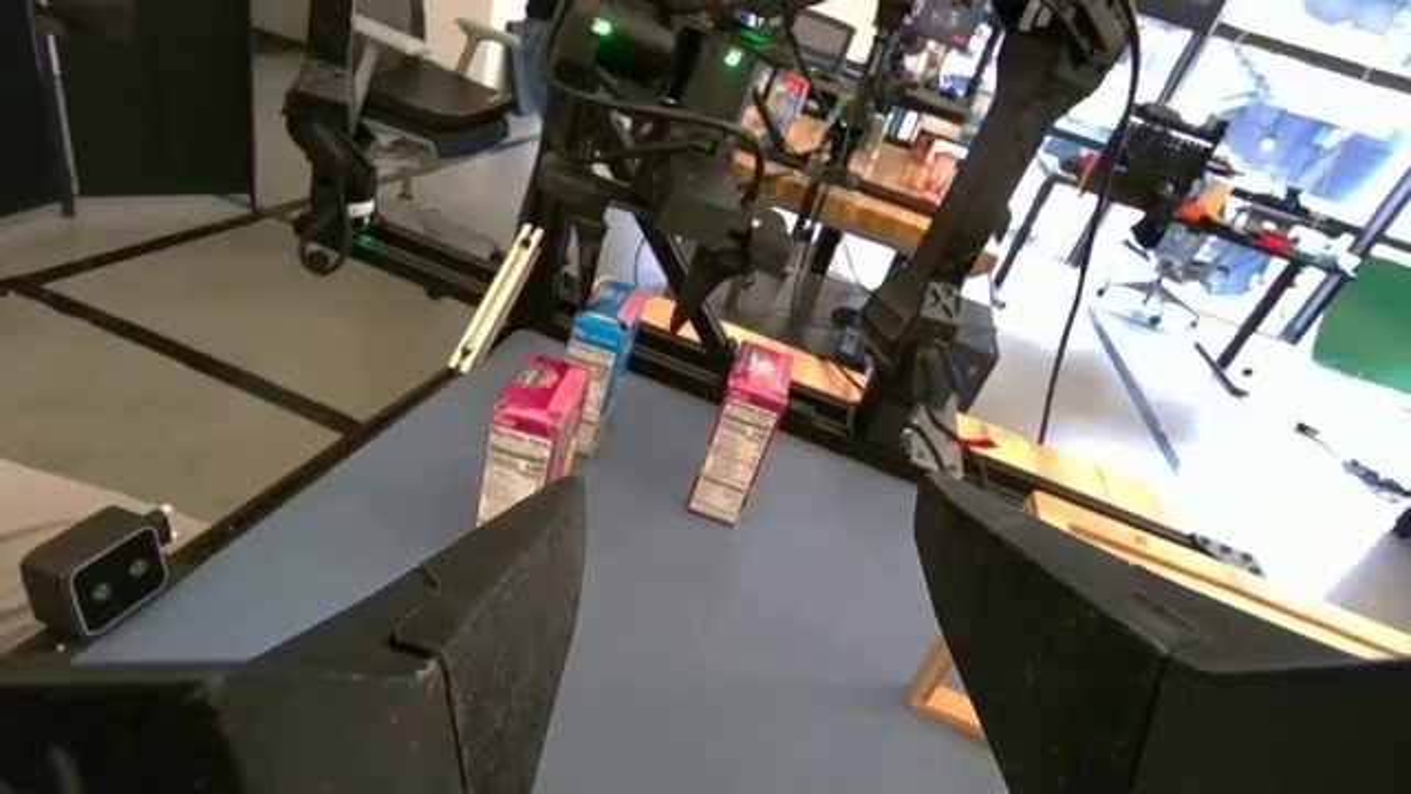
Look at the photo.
Measure longest side of the pink box at pixel column 761, row 373. A rough figure will do.
14 cm
Depth reading at the blue box at pixel column 609, row 320? A rough figure will do.
52 cm
The pink box at pixel column 761, row 373 width? A rough figure will do.
4 cm
Kindly provide the distance between the blue box at pixel column 609, row 320 and the pink box at pixel column 761, row 373. A rough figure will do.
12 cm
